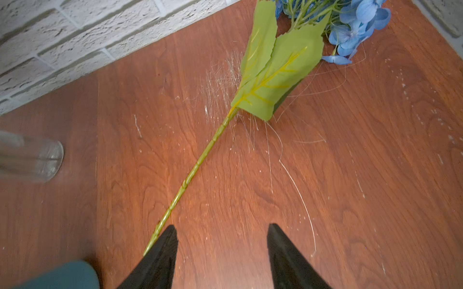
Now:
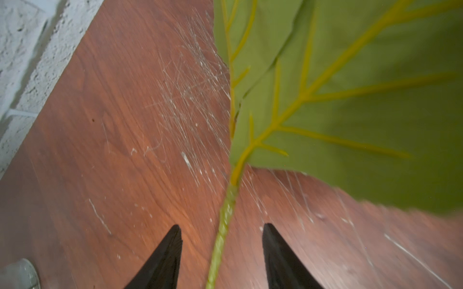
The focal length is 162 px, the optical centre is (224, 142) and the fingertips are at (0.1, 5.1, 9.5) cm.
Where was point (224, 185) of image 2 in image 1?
[220, 126]
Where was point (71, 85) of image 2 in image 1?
[153, 52]
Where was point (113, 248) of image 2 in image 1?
[138, 146]
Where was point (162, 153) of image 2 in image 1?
[194, 103]
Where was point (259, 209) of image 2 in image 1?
[233, 140]
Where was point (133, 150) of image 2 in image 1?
[177, 96]
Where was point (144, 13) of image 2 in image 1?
[212, 38]
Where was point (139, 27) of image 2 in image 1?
[206, 43]
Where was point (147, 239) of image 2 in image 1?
[165, 143]
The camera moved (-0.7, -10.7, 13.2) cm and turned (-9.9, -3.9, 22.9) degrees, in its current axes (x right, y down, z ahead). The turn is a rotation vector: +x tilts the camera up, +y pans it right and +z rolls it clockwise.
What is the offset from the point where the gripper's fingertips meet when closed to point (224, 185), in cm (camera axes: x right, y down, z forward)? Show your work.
Match in image 1: (220, 126)
Lens distortion: small
With the camera's turn undone = (220, 126) rotated by (9.9, 3.9, -22.9) degrees = (219, 98)
Shift in y = 98 - 185 = -87 px
Pixels from centre = 98 - 142 = -44 px
Depth = (focal length × move down - pixels from centre × move ahead) / shift = (162 × (-10.7) - (-44) × 13.2) / (-87) = (-1733.4 - (-580.8)) / (-87) = -1152.6 / (-87) = 13.2 cm
Right of the camera ≈ 0.1 cm
Down from the camera ≈ 3.3 cm
Offset = (right, down, depth) - fingertips = (0.1, 3.3, 13.2) - (0.1, 5.1, 9.5) = (0.0, -1.8, 3.7) cm
Between the fingers? no
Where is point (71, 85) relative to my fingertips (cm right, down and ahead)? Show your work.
Match in image 1: (153, 52)
Lens distortion: small, but non-square pixels can throw off triangulation
Depth ≈ 21.7 cm
Right of the camera ≈ -20.4 cm
Down from the camera ≈ -7.1 cm
Offset = (right, down, depth) - fingertips = (-20.4, -7.1, 21.7) - (0.1, 5.1, 9.5) = (-20.5, -12.2, 12.2) cm
Between the fingers? no
